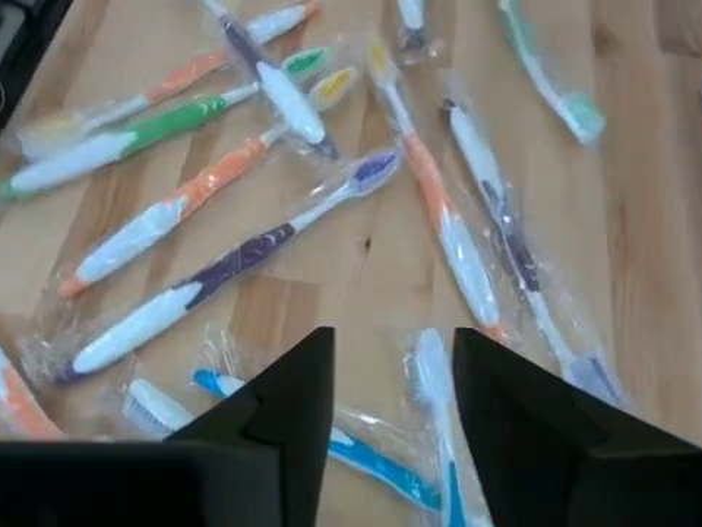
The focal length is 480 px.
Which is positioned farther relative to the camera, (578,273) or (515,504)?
(578,273)

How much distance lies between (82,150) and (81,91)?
46mm

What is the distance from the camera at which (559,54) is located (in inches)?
11.46

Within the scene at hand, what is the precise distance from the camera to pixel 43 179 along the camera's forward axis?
230mm

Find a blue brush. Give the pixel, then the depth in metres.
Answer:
[372, 457], 0.189 metres

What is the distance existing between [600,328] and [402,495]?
0.120 metres

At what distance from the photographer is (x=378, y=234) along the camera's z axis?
0.770 ft

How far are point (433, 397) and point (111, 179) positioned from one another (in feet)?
0.617

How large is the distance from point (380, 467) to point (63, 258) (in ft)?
0.562

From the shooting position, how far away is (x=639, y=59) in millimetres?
294

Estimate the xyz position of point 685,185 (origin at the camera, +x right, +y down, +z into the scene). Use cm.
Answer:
(18.3, -4.3, 25.8)

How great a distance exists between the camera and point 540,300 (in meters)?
0.225

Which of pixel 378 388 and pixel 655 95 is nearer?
pixel 378 388

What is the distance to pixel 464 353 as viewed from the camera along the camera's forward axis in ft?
0.311

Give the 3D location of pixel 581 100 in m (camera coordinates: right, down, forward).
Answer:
(0.129, -0.091, 0.264)

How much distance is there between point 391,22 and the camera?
0.293 meters

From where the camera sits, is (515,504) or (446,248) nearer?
(515,504)

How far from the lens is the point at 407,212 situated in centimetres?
24.0
